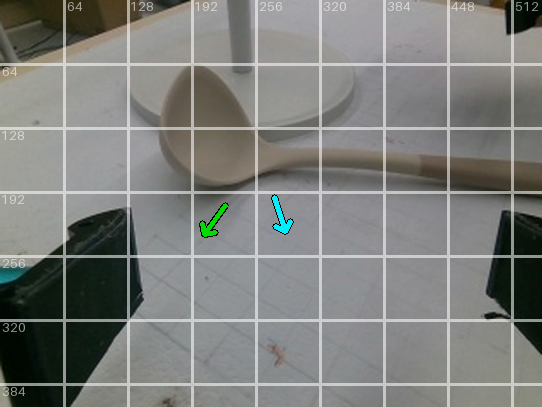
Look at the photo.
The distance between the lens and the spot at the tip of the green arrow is 21.2 cm.
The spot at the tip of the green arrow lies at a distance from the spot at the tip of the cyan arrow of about 4.7 cm.
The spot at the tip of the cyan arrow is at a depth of 21.4 cm.
